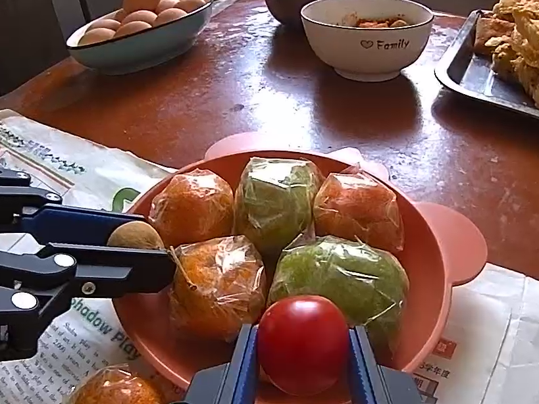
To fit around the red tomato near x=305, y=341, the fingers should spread 2.7 centimeters.
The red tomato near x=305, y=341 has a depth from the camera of 11.0 centimeters.
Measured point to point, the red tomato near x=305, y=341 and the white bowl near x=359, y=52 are 25.1 centimeters apart.
